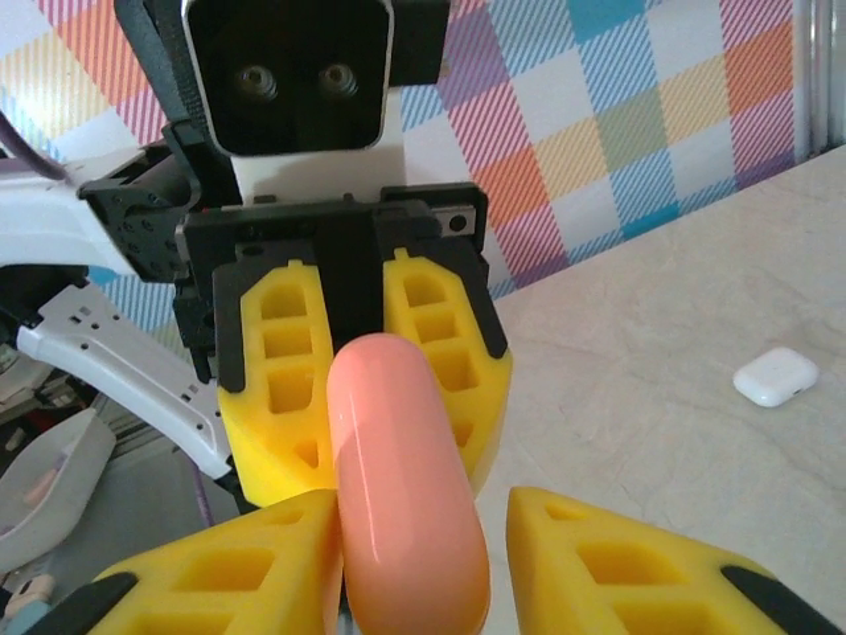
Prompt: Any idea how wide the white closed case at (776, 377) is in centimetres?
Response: 5.9 centimeters

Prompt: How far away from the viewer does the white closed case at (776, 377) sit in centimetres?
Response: 43.6 centimeters

